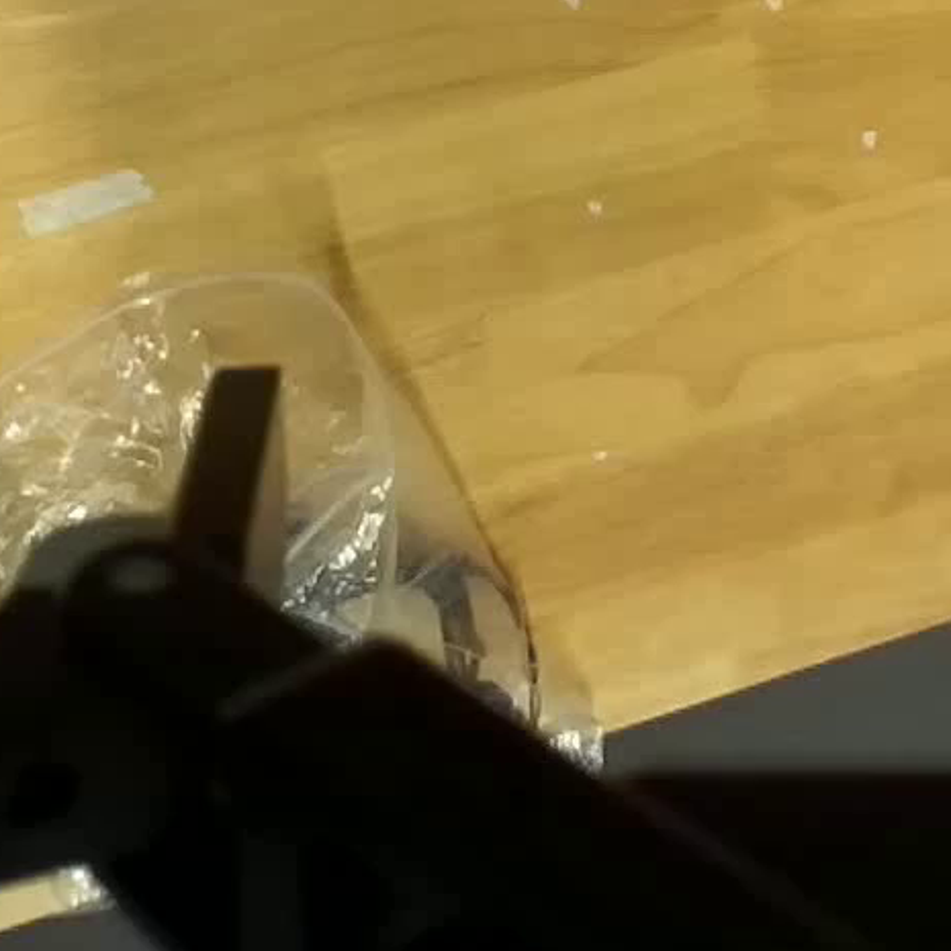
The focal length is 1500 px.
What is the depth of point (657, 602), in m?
0.610
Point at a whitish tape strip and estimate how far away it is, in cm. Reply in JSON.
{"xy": [95, 199], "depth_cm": 47.9}
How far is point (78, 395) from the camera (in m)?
0.509
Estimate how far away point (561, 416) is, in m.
0.557
